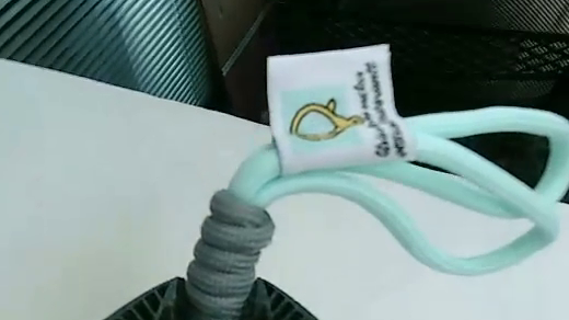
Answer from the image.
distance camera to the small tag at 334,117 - 11.4 centimetres.
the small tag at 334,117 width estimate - 2.8 centimetres.
